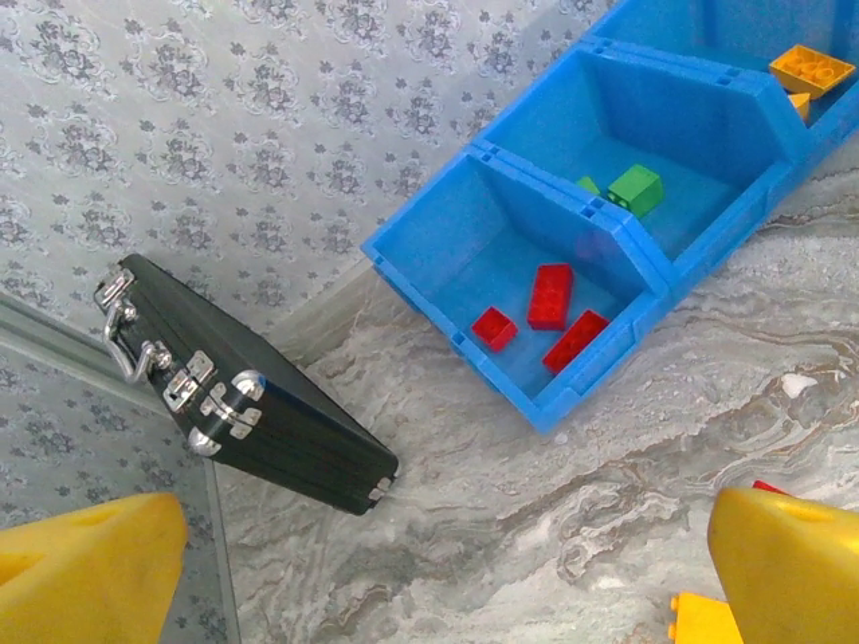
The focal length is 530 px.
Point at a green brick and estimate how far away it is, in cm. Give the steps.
Position in the image: (636, 191)
Opposite edges: (622, 174), (651, 208)
Size in the image = √((651 - 622)² + (208 - 174)²) = 45 px
Real size ≈ 4.3 cm
Depth = focal length · real size / size in the image = 530 · 4.3 / 45 = 50.6 cm
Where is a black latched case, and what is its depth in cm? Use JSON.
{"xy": [248, 412], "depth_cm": 34.6}
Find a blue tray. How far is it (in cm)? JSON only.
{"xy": [666, 87], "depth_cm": 46.3}
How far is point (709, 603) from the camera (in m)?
0.32
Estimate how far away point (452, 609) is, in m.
0.42
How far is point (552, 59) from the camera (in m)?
0.64
